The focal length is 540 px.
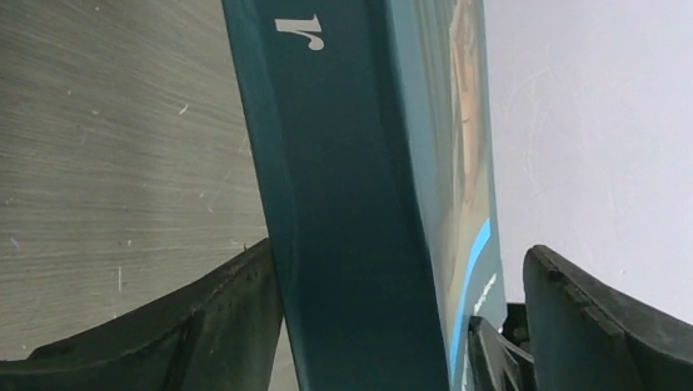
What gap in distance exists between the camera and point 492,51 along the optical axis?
2.345 feet

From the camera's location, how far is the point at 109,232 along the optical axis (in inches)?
14.68

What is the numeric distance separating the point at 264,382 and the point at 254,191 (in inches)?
16.66

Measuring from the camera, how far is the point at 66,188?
33.9 cm

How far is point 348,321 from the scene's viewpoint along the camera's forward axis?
0.439 ft

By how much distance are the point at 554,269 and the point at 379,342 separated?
1.84 inches

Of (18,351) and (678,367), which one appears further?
(18,351)

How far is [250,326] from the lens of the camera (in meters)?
0.120

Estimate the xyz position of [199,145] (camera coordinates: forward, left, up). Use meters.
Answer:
(0.460, 0.119, 0.041)

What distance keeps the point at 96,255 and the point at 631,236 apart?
588mm

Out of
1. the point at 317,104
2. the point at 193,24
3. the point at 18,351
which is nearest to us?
the point at 317,104

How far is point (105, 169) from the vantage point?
1.203 ft

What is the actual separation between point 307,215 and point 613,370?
0.074 meters

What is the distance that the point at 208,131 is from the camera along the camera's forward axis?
1.536ft

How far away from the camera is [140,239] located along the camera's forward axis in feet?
1.310

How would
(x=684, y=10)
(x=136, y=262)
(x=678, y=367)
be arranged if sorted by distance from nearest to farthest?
(x=678, y=367)
(x=136, y=262)
(x=684, y=10)

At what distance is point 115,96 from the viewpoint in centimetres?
37.1

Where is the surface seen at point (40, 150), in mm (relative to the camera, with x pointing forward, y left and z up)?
(321, 169, 25)

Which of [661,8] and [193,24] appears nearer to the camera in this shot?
[193,24]

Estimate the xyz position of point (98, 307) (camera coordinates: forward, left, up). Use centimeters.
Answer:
(36.7, 15.8, -7.2)

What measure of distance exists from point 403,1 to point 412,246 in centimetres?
5.7

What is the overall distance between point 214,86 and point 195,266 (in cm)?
15.2

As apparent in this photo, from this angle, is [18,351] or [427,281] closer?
[427,281]
